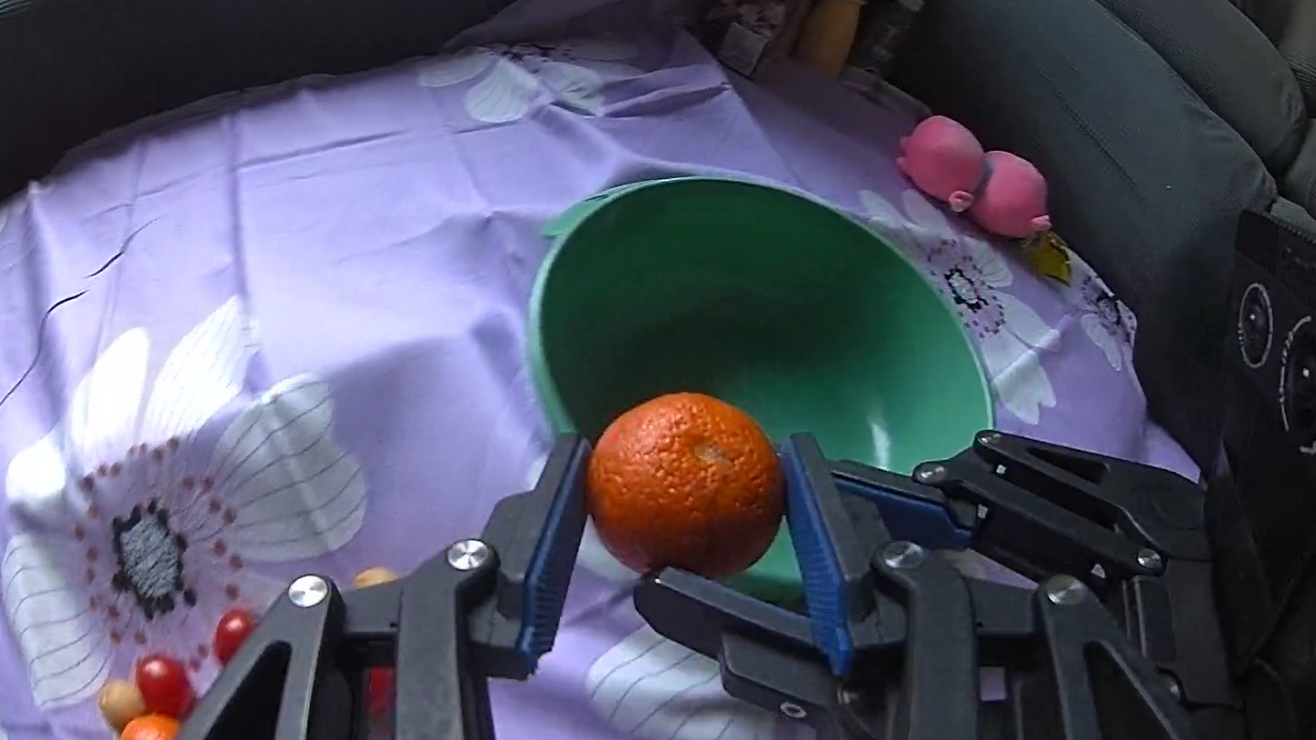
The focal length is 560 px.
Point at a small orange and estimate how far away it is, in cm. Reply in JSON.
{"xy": [682, 472], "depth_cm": 9.8}
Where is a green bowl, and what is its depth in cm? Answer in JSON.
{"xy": [738, 292], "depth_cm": 31.1}
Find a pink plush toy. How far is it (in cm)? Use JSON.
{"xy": [1001, 189], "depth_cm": 50.6}
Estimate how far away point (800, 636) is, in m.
0.081
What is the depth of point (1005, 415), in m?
0.350
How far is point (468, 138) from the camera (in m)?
0.364
